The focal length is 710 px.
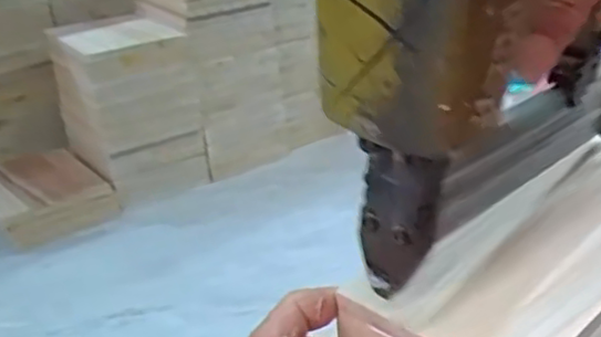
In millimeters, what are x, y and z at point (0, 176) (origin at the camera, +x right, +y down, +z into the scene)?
(-256, 7, 630)

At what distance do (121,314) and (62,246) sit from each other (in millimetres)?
114

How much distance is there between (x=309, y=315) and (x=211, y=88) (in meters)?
0.391

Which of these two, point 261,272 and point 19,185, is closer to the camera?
point 261,272

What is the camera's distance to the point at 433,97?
205mm

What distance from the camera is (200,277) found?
530 mm

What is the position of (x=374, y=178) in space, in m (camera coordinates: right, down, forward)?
(0.027, 0.004, 0.253)

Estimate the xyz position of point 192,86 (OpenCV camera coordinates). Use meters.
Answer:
(-0.094, -0.071, 0.628)

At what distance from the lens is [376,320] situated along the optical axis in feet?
0.904

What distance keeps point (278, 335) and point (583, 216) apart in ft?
0.527

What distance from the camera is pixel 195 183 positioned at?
0.662 meters

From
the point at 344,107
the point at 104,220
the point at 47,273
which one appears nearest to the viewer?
the point at 344,107

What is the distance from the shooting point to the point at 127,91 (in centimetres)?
59.3

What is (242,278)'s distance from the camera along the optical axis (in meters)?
0.525

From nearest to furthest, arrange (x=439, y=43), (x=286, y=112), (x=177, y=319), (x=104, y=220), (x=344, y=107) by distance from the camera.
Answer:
(x=439, y=43), (x=344, y=107), (x=177, y=319), (x=104, y=220), (x=286, y=112)

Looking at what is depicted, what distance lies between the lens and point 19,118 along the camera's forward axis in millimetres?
724

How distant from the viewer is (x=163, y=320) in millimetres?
488

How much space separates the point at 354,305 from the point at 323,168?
41.5 centimetres

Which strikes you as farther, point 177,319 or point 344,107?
point 177,319

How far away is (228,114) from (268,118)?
0.045 m

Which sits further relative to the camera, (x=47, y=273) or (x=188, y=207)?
(x=188, y=207)

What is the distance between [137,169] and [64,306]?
0.514ft

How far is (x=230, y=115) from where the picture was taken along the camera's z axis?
66.3 centimetres
